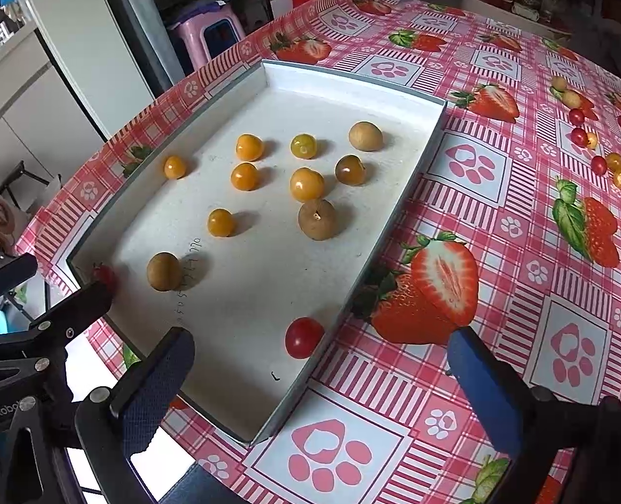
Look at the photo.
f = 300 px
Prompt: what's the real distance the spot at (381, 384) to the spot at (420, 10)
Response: The real-world distance between the spot at (381, 384) and the spot at (420, 10) is approximately 0.645m.

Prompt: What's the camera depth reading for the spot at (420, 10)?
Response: Looking through the camera, the spot at (420, 10) is about 0.429m away.

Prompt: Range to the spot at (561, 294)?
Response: The spot at (561, 294) is at a depth of 0.161m.

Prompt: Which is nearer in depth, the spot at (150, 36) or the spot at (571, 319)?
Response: Checking the spot at (150, 36) against the spot at (571, 319), the one with less depth is the spot at (571, 319).

